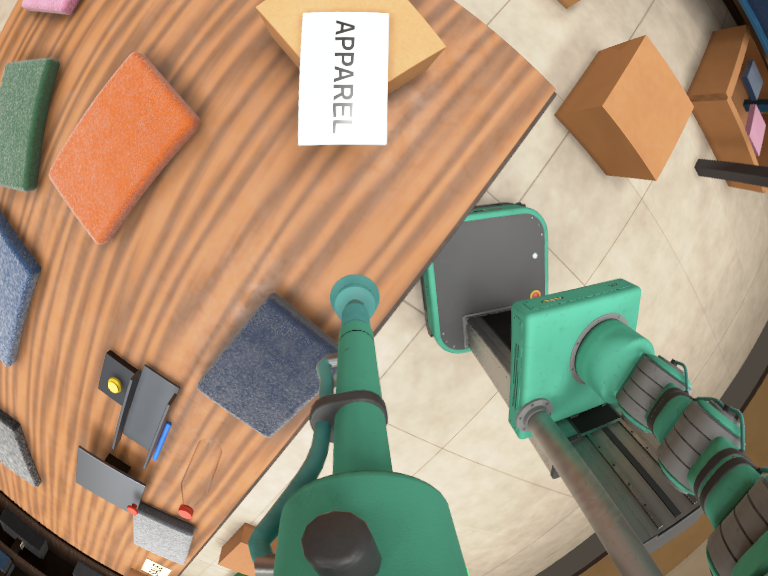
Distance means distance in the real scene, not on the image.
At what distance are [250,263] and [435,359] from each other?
121.2 centimetres

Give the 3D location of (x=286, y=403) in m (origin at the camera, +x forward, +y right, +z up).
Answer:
(0.661, -0.196, -0.233)

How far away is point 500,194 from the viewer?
1424 mm

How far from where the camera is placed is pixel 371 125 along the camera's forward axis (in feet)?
1.431

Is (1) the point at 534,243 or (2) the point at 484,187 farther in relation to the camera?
(1) the point at 534,243

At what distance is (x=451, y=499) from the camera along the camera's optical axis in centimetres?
204.1

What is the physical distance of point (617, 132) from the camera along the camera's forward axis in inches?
41.79

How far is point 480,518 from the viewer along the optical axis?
2.175m

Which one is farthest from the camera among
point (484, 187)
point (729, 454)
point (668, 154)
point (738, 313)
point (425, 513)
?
point (738, 313)

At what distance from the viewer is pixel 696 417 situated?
28.8 centimetres

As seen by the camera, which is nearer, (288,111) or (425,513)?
(425,513)

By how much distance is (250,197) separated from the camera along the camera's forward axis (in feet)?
1.890

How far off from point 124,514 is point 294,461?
106.0 cm

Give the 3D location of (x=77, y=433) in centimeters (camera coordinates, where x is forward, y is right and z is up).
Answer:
(70.4, -92.7, -44.0)

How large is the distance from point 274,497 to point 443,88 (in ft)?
7.545

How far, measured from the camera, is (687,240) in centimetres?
161.4

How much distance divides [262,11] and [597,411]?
3.348ft

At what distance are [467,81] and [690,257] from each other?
7.081 feet

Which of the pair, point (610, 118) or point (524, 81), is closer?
point (524, 81)

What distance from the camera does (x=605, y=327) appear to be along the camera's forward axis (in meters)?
0.596

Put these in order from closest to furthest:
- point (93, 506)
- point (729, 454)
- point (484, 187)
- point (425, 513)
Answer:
point (425, 513) < point (729, 454) < point (484, 187) < point (93, 506)

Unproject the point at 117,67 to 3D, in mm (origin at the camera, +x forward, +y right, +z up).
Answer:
(451, -527, 436)

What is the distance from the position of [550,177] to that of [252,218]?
1349 millimetres
